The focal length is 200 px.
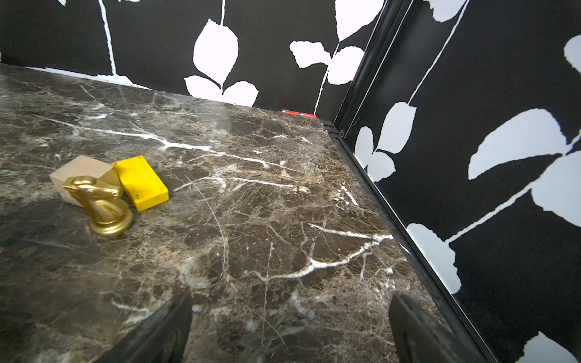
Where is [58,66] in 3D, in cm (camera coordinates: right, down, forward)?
(-37.4, -18.3, 33.2)

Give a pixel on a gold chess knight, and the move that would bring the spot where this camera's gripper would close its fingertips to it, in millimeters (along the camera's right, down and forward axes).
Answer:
(104,204), offset (-142, -38, 62)

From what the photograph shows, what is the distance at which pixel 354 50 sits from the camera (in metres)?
0.411

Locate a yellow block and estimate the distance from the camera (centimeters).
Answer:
[141, 182], 20.0 centimeters

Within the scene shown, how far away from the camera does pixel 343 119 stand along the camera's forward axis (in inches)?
18.95

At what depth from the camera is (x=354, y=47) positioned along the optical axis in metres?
0.408

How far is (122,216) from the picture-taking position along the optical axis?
0.560 feet

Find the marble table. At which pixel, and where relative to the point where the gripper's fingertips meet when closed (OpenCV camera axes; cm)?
(251, 220), offset (-4.1, -1.6, 12.9)

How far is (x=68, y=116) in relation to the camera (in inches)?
10.05

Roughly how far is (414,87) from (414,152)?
0.339 ft

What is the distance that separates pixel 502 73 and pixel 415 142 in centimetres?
11.9

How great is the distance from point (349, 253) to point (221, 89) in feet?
1.196

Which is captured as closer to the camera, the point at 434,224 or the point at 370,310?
the point at 370,310

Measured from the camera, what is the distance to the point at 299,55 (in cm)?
39.5

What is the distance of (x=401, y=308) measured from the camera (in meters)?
0.085

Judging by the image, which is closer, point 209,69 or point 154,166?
point 154,166

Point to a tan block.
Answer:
[81, 172]

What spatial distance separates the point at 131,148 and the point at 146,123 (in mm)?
57

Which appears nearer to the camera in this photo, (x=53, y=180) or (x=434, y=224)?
(x=53, y=180)

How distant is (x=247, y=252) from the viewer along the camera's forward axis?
19.7 centimetres

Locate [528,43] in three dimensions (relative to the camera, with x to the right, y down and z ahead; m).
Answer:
(0.266, -0.148, 0.225)
